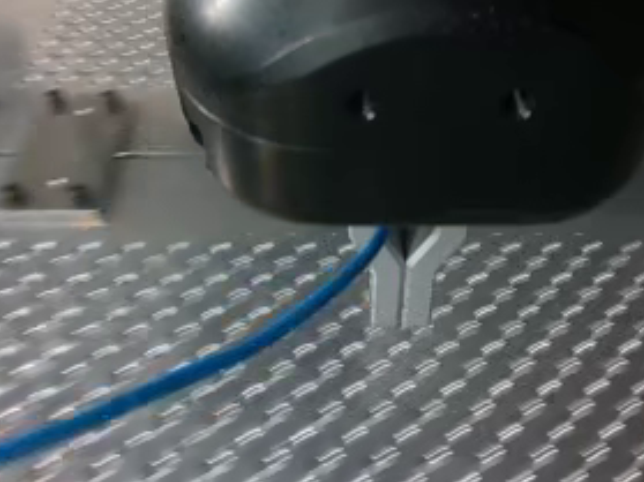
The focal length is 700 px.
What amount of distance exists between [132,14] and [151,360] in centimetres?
29.3

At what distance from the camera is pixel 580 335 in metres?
0.301

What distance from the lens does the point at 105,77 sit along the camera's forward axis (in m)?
0.434

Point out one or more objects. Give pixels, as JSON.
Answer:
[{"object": "cable", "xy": [199, 377]}]

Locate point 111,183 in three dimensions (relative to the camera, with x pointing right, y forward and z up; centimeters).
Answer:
(-10.7, 36.4, 2.9)

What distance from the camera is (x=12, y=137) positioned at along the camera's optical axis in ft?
1.271

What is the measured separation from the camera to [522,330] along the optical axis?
11.87 inches

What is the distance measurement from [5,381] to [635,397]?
251 millimetres

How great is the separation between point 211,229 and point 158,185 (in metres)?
0.043

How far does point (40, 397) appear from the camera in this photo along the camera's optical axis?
0.272m

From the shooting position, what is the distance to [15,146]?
38.1cm

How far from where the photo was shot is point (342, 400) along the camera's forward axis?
27.5cm

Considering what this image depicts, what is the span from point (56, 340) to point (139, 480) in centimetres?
7.6

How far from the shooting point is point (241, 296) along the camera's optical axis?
0.312 m

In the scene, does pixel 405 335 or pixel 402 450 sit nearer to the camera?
pixel 402 450

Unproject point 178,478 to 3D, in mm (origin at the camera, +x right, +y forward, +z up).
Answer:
(-51, 250, -85)

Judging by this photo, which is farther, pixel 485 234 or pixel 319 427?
pixel 485 234

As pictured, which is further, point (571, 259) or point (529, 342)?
point (571, 259)
